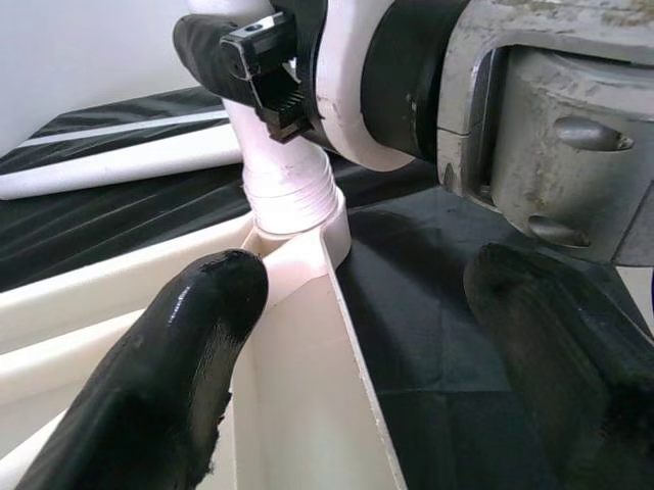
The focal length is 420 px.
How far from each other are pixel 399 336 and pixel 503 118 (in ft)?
0.56

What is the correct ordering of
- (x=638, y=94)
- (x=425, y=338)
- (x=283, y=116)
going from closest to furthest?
1. (x=638, y=94)
2. (x=283, y=116)
3. (x=425, y=338)

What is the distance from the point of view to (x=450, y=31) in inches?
3.48

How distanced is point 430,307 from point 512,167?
0.558 feet

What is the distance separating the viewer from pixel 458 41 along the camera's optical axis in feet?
0.26

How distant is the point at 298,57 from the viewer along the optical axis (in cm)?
11.5

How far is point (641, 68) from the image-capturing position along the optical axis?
0.200 feet

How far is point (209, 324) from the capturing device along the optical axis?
0.229ft

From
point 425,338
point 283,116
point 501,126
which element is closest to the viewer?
point 501,126

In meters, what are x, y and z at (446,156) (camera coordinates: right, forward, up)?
(0.027, 0.095, 0.021)

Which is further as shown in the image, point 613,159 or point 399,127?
point 399,127

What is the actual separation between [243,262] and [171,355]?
3.4cm

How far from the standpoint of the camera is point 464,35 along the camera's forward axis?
7.9cm

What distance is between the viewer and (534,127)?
0.07 meters

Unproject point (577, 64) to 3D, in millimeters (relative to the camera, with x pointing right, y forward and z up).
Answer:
(40, 65, 29)

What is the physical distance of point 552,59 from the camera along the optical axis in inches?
2.69

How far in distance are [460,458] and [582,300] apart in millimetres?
142

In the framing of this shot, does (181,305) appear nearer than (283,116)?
Yes

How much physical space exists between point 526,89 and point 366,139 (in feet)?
0.18

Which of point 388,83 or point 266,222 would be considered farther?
point 266,222

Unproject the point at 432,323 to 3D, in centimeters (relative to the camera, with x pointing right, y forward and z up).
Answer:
(6.0, 23.6, -4.4)

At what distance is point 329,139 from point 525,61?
0.06 m

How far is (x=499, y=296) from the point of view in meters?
0.08
